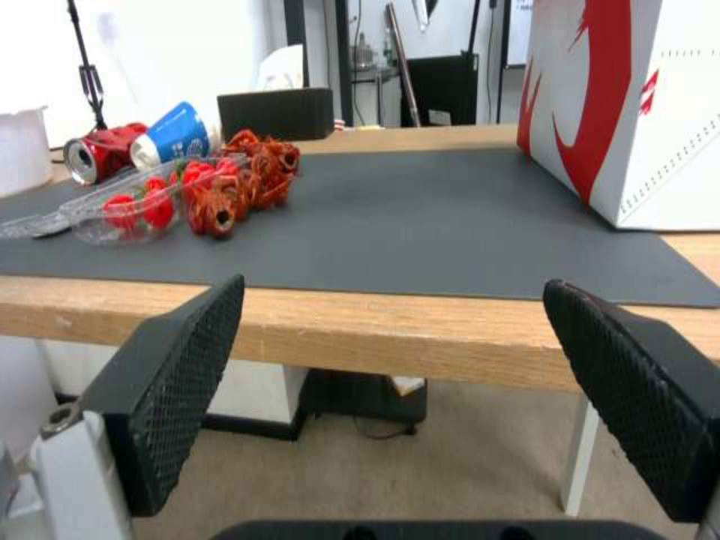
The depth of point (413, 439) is 116.9 centimeters.
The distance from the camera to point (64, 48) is 93.7 centimeters.
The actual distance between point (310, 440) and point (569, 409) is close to 87.1 centimeters.
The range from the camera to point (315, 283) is 25.3 centimeters.
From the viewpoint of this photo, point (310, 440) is 119.7 centimeters away.
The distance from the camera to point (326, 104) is 77.4 centimeters.
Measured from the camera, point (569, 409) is 121.8 centimeters away.
